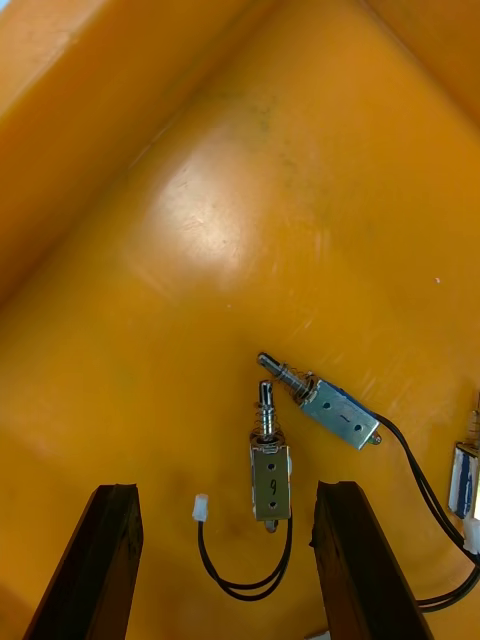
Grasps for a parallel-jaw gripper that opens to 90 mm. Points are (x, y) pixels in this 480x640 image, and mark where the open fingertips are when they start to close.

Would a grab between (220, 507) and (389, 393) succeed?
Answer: Yes

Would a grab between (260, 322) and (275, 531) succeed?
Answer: Yes

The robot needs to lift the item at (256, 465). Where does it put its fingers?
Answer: [[222, 427], [393, 439]]

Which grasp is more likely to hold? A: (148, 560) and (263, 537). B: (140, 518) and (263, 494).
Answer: A

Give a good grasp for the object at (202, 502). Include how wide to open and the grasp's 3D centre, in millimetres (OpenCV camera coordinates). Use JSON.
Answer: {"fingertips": [[172, 544], [234, 533]], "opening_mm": 26, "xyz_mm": [-11, 94, 160]}

